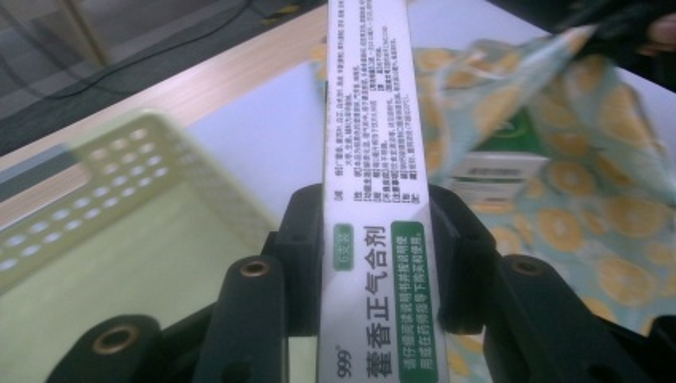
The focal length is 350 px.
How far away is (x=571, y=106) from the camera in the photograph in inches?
11.71

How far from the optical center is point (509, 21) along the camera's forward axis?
527mm

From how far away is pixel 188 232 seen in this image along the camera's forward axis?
0.294m

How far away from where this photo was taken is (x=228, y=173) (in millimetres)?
235

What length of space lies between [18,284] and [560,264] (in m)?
0.443

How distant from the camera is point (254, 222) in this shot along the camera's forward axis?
0.243 metres

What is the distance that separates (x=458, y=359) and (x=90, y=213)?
1.009ft

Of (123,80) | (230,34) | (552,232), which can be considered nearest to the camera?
(552,232)

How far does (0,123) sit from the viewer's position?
113.3 centimetres

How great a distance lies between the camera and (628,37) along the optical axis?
260 millimetres

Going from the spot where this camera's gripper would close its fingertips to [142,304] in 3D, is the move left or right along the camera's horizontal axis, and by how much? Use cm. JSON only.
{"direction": "left", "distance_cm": 15.8}

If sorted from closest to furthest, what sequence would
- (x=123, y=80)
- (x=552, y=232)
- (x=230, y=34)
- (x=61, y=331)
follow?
1. (x=61, y=331)
2. (x=552, y=232)
3. (x=123, y=80)
4. (x=230, y=34)

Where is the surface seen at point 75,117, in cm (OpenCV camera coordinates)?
(-90.2, -25.6, 117.9)

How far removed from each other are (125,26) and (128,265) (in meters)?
1.613

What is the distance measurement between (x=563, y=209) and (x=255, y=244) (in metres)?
0.297

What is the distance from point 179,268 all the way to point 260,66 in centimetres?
28.8

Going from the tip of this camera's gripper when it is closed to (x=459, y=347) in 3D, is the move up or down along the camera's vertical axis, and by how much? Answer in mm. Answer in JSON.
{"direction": "down", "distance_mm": 113}

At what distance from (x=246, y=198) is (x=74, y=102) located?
4.443ft

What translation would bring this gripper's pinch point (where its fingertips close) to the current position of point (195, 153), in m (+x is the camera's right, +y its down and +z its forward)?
(-0.113, -0.035, 0.137)

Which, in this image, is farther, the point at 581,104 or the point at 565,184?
the point at 565,184

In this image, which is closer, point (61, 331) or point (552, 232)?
point (61, 331)

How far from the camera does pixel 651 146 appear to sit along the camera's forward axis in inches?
10.90

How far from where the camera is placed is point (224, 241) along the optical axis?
0.293 metres

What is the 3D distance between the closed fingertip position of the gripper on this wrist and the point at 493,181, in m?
0.225

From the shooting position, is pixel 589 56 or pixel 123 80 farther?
pixel 123 80

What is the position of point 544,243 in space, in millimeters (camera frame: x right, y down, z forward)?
(191, 48, 319)

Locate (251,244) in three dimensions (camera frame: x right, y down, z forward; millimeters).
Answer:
(-71, 43, 281)
